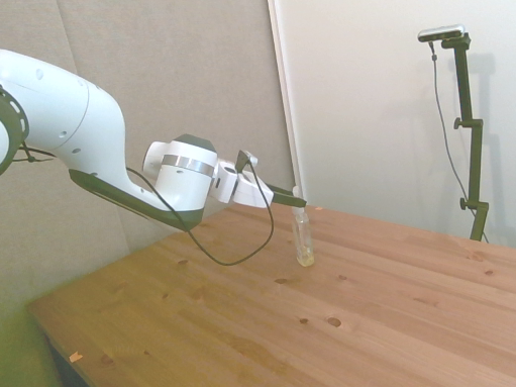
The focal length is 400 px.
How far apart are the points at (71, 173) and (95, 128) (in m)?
0.091
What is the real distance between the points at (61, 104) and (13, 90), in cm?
5.1
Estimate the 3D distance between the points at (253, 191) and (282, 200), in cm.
10.1
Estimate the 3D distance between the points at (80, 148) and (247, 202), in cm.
33.8
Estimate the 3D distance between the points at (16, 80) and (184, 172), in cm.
30.5
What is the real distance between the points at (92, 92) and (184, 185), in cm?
23.3
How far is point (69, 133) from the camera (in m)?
0.516
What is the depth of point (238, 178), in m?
0.812
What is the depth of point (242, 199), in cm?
80.1
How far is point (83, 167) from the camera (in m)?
0.562
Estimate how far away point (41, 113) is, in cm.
48.2
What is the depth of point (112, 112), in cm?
56.5
